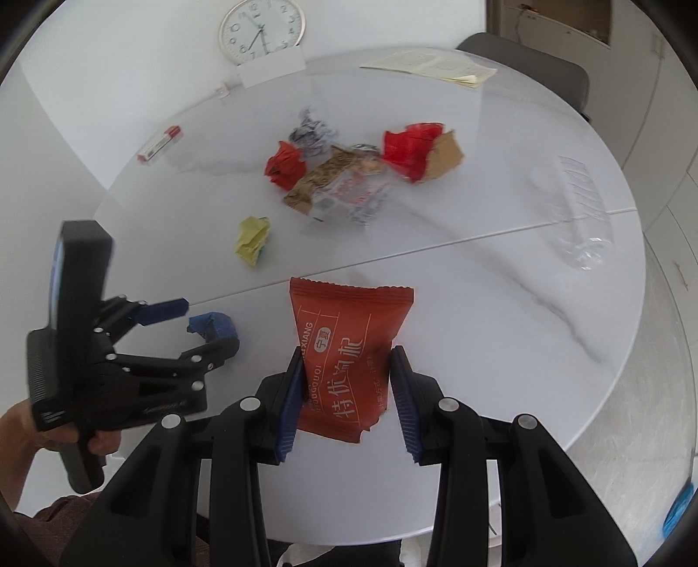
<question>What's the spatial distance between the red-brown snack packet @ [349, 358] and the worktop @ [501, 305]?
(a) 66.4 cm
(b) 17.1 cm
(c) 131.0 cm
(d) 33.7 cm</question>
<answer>(b) 17.1 cm</answer>
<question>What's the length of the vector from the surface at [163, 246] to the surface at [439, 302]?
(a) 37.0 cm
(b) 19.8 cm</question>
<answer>(a) 37.0 cm</answer>
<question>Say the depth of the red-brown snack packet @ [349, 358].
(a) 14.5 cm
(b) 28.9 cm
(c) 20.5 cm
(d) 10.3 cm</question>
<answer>(d) 10.3 cm</answer>
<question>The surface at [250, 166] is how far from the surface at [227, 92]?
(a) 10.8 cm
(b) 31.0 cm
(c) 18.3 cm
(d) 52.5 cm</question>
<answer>(d) 52.5 cm</answer>
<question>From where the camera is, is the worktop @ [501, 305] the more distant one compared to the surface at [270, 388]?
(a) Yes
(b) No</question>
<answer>(a) Yes</answer>
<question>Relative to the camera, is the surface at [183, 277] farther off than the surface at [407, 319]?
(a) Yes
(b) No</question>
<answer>(a) Yes</answer>
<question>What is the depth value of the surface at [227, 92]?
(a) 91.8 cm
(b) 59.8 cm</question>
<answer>(b) 59.8 cm</answer>
